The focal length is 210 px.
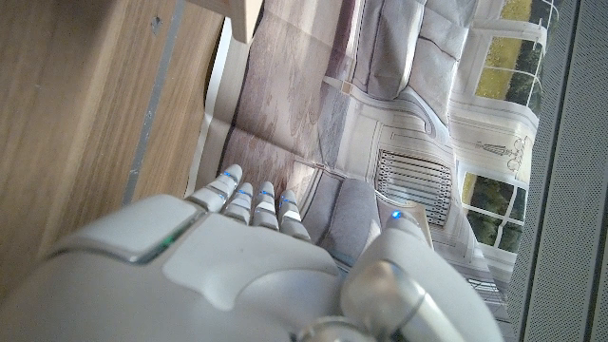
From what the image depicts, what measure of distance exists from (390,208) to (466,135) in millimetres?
319

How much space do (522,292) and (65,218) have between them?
1.693m

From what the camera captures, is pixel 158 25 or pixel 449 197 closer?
pixel 158 25

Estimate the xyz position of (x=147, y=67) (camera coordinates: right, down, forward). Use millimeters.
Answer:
(-158, -104, 219)

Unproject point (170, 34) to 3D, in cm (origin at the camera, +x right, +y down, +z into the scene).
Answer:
(-14.9, -15.0, 24.2)

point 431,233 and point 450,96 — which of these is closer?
point 431,233

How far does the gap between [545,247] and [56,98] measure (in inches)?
66.01

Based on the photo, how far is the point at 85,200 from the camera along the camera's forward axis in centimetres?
18.1

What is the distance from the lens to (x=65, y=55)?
0.136 metres

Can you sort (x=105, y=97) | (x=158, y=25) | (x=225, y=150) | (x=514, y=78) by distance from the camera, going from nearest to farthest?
(x=105, y=97) < (x=158, y=25) < (x=225, y=150) < (x=514, y=78)

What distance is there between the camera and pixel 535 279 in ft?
3.429

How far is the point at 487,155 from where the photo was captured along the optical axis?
58.0cm

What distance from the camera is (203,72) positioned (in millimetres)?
365

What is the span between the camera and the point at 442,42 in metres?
0.584

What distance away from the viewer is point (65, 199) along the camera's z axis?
0.532 ft

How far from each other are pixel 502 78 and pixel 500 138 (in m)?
0.149

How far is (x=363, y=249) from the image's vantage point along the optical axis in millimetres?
450

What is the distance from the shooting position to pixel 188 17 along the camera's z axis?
0.892 ft

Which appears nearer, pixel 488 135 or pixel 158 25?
pixel 158 25

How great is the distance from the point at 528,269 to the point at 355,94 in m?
1.335

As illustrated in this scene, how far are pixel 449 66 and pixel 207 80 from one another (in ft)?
2.076

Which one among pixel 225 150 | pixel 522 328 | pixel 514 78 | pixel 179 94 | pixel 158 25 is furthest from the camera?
pixel 522 328

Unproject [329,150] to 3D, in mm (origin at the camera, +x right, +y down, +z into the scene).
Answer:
(68, -56, 496)
